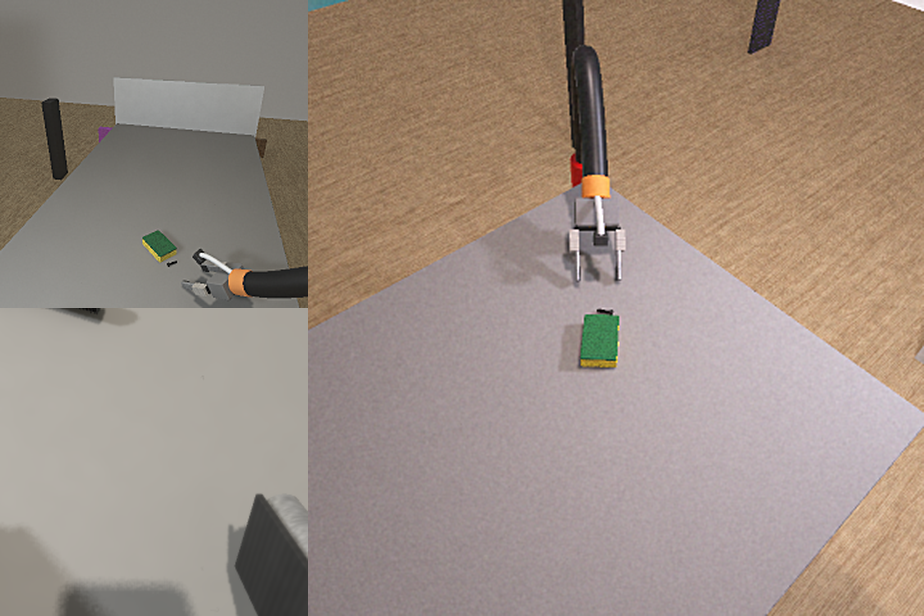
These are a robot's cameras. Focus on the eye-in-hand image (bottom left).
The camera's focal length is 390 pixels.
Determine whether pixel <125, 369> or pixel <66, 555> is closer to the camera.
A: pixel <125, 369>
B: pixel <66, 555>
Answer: B: pixel <66, 555>
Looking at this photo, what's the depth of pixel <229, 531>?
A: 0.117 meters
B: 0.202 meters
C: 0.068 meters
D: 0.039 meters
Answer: A: 0.117 meters
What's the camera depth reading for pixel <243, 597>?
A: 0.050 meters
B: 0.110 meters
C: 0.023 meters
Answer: B: 0.110 meters
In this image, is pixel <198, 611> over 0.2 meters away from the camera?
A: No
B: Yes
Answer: A: No
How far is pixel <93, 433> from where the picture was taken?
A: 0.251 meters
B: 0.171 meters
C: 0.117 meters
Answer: C: 0.117 meters
